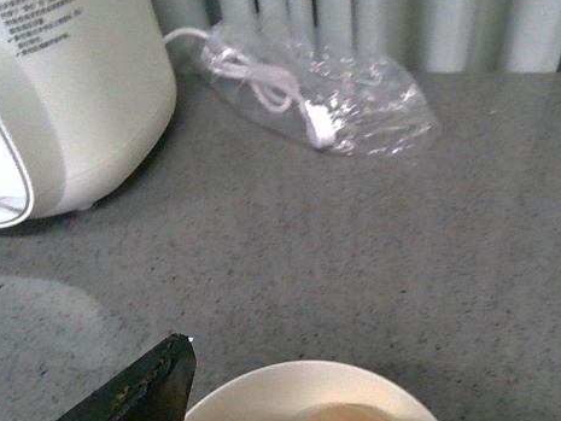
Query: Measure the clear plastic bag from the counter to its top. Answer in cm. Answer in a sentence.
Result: It's 5.8 cm tall.
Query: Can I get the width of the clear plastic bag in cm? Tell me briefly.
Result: roughly 8.9 cm
